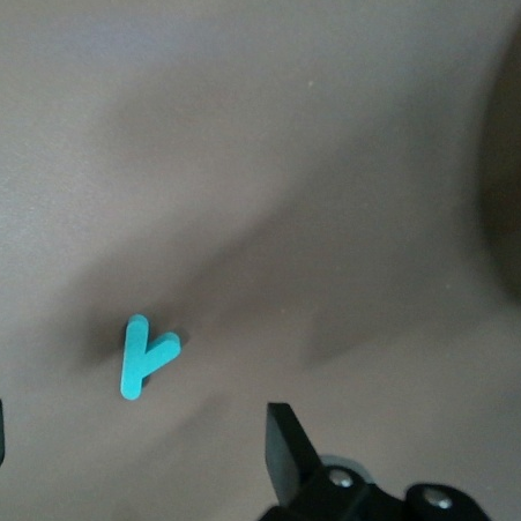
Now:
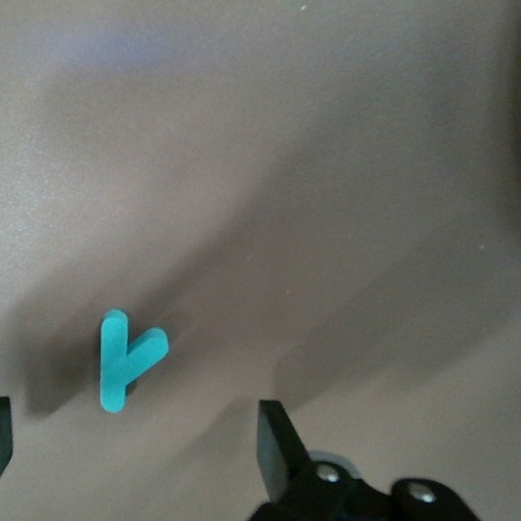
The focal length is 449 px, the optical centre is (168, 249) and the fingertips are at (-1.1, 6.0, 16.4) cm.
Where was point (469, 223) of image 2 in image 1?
[438, 264]
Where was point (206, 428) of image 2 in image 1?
[206, 417]
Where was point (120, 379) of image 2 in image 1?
[138, 372]
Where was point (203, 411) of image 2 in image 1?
[205, 404]
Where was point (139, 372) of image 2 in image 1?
[154, 368]
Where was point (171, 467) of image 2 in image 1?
[171, 445]
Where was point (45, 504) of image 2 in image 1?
[65, 474]
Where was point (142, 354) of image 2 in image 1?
[158, 353]
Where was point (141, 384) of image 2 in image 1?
[155, 377]
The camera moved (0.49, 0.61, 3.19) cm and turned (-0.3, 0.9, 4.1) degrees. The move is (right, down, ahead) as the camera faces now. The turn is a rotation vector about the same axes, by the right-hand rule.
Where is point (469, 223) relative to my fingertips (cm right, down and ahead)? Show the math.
Match in image 1: (438, 264)
Lens distortion: small
Without the rotation = (438, 264) rotated by (0.3, -0.9, -4.1) degrees = (429, 243)
Parallax in x = 429 - 469 = -40 px
Pixels from centre = 429 - 168 = 261 px
Depth = (focal length · move right - pixels from centre · move ahead) / parallax = (449 · 0.49 - 261 · 3.19) / (-40) = (220.01 - 832.59) / (-40) = -612.58 / (-40) = 15.3 cm
Right of the camera = (x - centre x) · depth / focal length = (469 - 168) · 15.3 / 449 = 10.3 cm
Down from the camera = (y - centre y) · depth / focal length = (223 - 249) · 15.3 / 449 = -0.9 cm
Offset = (right, down, depth) - fingertips = (10.3, -0.9, 15.3) - (-1.1, 6.0, 16.4) = (11.4, -6.9, -1.1) cm
Would the fingertips close on that exact spot? no
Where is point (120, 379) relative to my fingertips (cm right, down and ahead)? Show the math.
Match in image 1: (138, 372)
Lens distortion: small
Without the rotation = (138, 372) rotated by (0.3, -0.9, -4.1) degrees = (140, 372)
Parallax in x = 140 - 120 = 20 px
Pixels from centre = 140 - 168 = -28 px
Depth = (focal length · move right - pixels from centre · move ahead) / parallax = (449 · 0.49 - (-28) · 3.19) / 20 = (220.01 - (-89.32)) / 20 = 309.33 / 20 = 15.5 cm
Right of the camera = (x - centre x) · depth / focal length = (120 - 168) · 15.5 / 449 = -1.7 cm
Down from the camera = (y - centre y) · depth / focal length = (379 - 249) · 15.5 / 449 = 4.5 cm
Offset = (right, down, depth) - fingertips = (-1.7, 4.5, 15.5) - (-1.1, 6.0, 16.4) = (-0.6, -1.5, -0.9) cm
Would the fingertips close on that exact spot? maybe
